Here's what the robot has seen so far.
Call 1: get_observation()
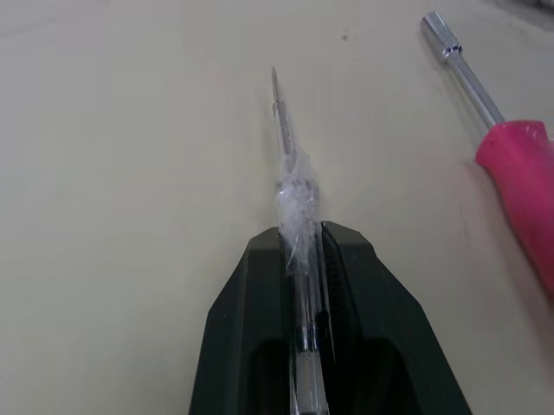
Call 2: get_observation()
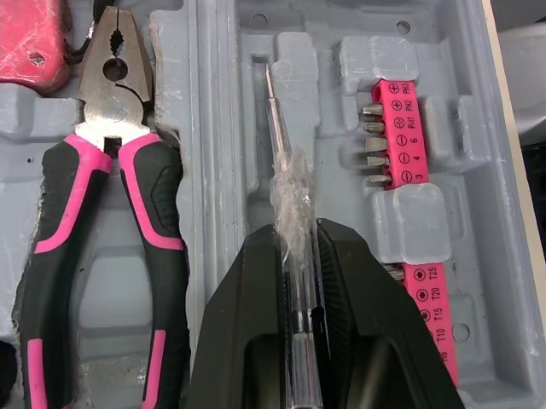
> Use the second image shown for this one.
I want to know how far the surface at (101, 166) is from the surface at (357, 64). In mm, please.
112mm.
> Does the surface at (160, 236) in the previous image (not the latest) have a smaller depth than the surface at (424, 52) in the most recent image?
Yes.
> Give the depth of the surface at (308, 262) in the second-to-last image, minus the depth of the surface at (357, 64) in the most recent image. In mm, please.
-59mm.
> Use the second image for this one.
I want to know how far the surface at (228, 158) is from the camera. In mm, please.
126mm.
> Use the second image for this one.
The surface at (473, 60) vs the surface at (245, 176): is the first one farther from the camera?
Yes.
